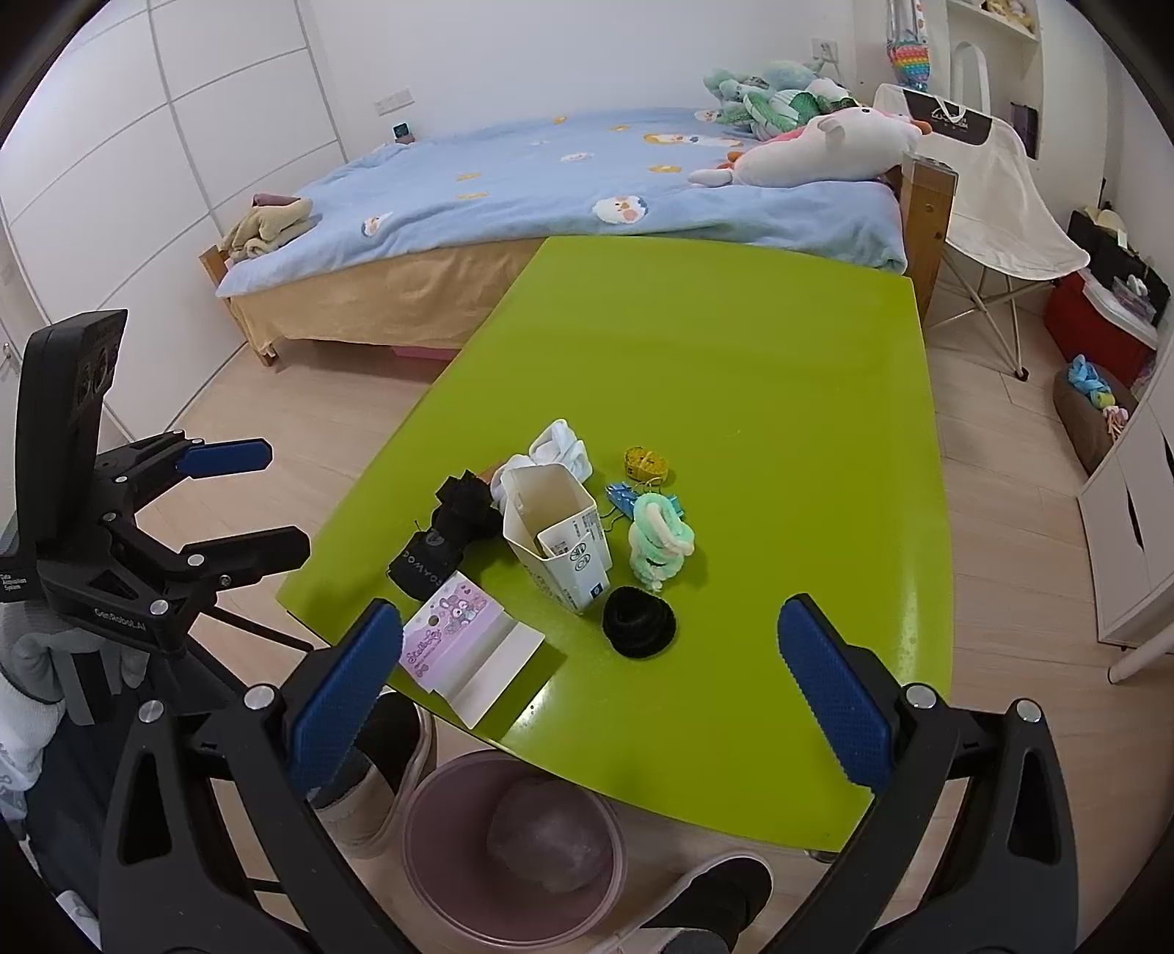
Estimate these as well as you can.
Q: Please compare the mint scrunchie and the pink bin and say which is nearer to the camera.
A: mint scrunchie
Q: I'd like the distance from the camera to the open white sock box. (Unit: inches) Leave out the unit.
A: 8.3
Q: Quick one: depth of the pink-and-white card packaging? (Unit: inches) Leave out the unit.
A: 8.8
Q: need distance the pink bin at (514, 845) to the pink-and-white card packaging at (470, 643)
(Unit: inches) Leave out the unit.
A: 16.4
